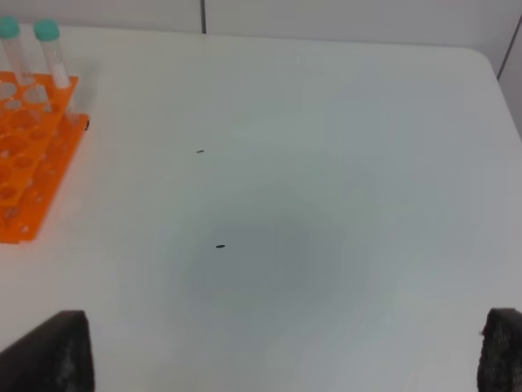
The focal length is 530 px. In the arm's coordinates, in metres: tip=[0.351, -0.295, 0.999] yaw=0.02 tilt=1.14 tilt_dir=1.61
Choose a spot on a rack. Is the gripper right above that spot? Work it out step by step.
Rack: at (24, 166)
Going straight down, the gripper lands: below the picture
Error right in the picture: about -0.213 m
Error up in the picture: about 0.287 m
Picture right, in the arm's axes = (cos(yaw), sin(yaw)) = (cos(0.02), sin(0.02)) = (1.000, 0.020)
Picture up, in the arm's axes = (-sin(yaw), cos(yaw)) = (-0.020, 1.000)
Move = error right * picture right + error up * picture up = -0.213 * (1.000, 0.020) + 0.287 * (-0.020, 1.000) = (-0.219, 0.283) m
New position = tip + move = (0.351, -0.295) + (-0.219, 0.283) = (0.132, -0.012) m
Length of the move = sqrt((-0.219)^2 + 0.283^2) = 0.358 m
Lined up (within 0.02 m)? 0.358 >= 0.02, so no
